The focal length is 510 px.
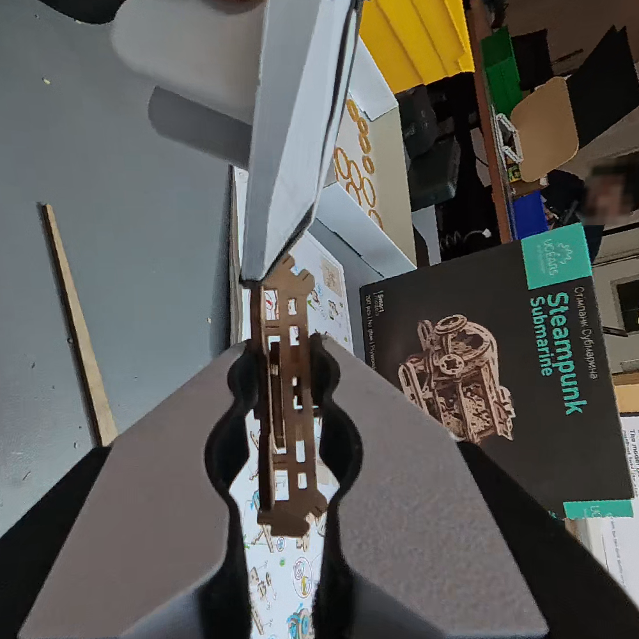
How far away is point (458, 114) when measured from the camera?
2.237m

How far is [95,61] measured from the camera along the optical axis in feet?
0.776

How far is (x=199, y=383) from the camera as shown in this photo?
0.110m

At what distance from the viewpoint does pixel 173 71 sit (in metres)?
0.139

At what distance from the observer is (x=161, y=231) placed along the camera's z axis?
24.7 centimetres

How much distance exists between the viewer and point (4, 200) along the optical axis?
0.588ft

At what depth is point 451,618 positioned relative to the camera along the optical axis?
0.203ft

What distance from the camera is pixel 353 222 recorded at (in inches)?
16.46

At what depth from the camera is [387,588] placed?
0.065 metres
